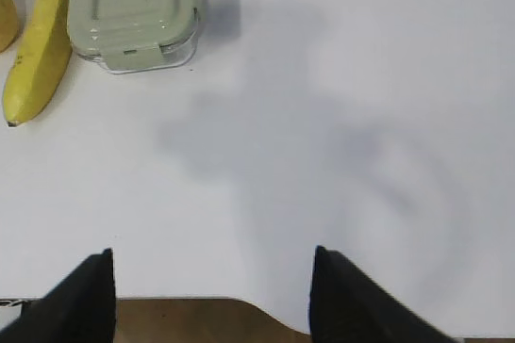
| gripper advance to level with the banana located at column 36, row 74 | 29.4 centimeters. |
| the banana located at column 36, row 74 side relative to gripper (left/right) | Left. |
